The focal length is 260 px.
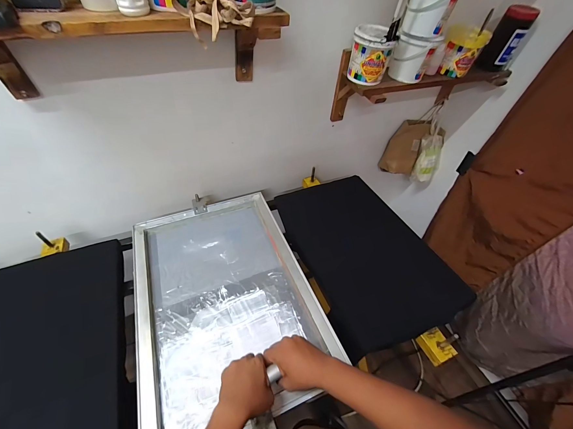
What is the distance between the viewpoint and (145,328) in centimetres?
64.9

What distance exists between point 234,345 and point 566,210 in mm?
1109

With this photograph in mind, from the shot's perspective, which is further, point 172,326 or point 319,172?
point 319,172

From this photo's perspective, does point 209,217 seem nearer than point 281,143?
Yes

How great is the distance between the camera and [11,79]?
58.8 cm

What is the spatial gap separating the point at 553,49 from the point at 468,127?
345 millimetres

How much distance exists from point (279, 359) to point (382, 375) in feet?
4.09

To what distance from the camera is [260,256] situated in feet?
2.74

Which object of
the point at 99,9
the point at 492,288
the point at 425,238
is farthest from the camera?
the point at 425,238

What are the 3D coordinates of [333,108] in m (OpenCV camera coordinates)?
(0.180, -0.409, 0.983)

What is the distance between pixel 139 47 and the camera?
748 millimetres

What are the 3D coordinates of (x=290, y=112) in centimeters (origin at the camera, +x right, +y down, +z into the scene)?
(1.6, -41.1, 102.5)

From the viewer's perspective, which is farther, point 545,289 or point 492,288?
point 492,288

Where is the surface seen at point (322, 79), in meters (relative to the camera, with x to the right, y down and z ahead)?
(0.128, -0.488, 0.920)

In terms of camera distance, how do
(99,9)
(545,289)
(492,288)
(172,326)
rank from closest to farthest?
(99,9), (172,326), (545,289), (492,288)

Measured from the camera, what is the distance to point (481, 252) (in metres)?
1.17

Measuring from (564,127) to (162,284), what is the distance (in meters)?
1.34

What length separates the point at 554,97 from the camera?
0.82 meters

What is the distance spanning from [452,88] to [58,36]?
1309 mm

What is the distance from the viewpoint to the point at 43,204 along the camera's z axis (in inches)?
35.09

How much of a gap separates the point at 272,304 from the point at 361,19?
0.90 meters

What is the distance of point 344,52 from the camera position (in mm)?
840

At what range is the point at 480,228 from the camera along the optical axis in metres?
1.16
